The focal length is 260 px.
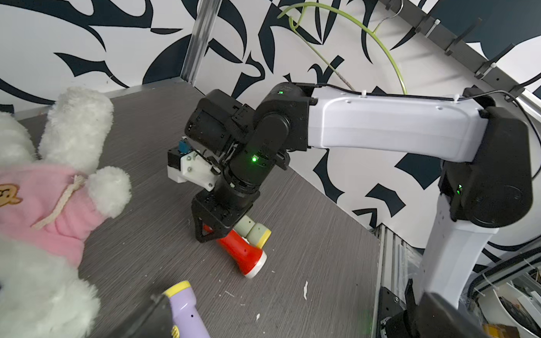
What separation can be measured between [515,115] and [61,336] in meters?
0.470

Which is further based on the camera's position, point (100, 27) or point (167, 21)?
point (167, 21)

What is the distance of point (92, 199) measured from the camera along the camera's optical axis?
1.017 ft

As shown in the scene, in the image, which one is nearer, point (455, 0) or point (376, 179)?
point (455, 0)

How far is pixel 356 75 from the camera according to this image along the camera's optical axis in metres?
0.636

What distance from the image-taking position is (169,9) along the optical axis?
0.628 meters

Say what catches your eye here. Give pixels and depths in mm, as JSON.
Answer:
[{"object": "red flashlight", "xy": [242, 252], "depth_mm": 447}]

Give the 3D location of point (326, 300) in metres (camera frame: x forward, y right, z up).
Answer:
(0.505, 0.112, -0.241)

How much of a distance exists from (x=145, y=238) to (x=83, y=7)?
15.45 inches

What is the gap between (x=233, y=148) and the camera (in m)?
0.344

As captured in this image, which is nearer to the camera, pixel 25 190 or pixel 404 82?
pixel 25 190

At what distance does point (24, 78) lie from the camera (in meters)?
0.471

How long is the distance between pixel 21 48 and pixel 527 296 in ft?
4.428

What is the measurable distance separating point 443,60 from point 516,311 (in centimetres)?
68.4

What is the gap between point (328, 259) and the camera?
582 millimetres

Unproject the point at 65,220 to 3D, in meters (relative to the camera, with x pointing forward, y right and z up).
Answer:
(0.303, -0.222, -0.052)

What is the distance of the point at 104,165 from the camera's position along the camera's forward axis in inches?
18.94

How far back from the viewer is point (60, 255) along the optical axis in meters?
0.293
